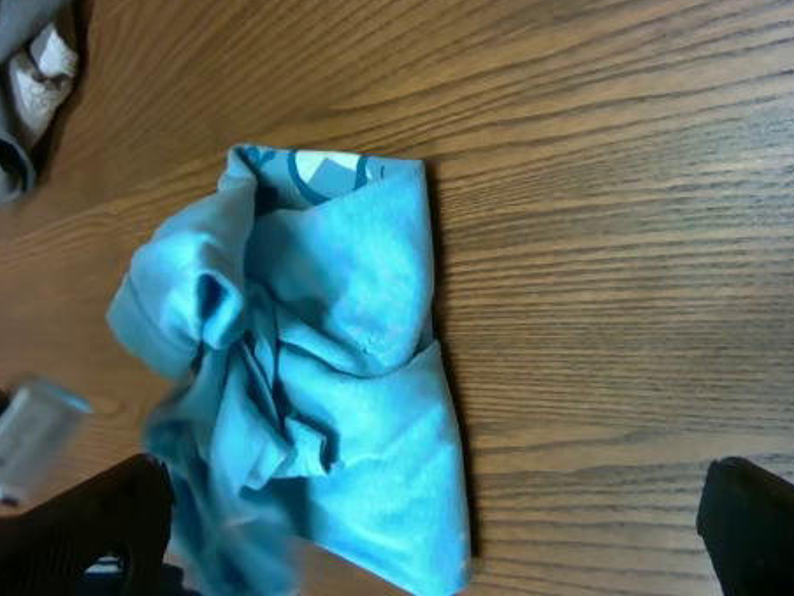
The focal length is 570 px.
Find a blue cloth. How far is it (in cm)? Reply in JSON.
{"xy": [271, 306], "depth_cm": 28.7}
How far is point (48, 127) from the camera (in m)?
0.489
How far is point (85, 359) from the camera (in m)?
0.507
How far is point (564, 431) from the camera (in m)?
0.240
